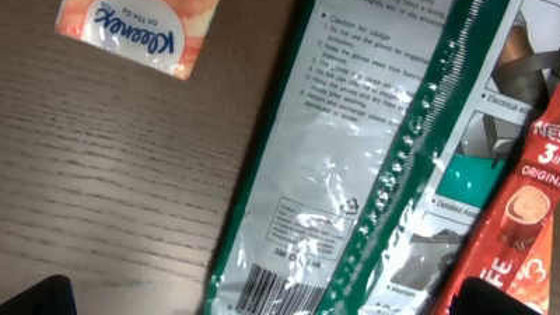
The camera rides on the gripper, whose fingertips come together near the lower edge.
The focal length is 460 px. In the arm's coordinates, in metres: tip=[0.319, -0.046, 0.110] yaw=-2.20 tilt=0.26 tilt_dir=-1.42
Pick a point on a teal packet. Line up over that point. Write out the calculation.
Teal packet: at (401, 114)
Spot straight below the gripper: (208, 144)
Gap right in the picture: about 0.077 m
Gap up in the picture: about 0.019 m
Picture right, in the arm's axes = (cos(yaw), sin(yaw)) = (cos(-2.20), sin(-2.20)) = (-0.589, -0.808)
Picture up, in the arm's axes = (-sin(yaw), cos(yaw)) = (0.808, -0.589)
Move = gap right * picture right + gap up * picture up = 0.077 * (-0.589, -0.808) + 0.019 * (0.808, -0.589) = (-0.030, -0.073) m
Goal = tip + move = (0.319, -0.046) + (-0.030, -0.073) = (0.289, -0.119) m
Length of the move = sqrt((-0.030)^2 + (-0.073)^2) = 0.079 m
Lined up before the move (within 0.02 m)? 0.079 >= 0.02, so no
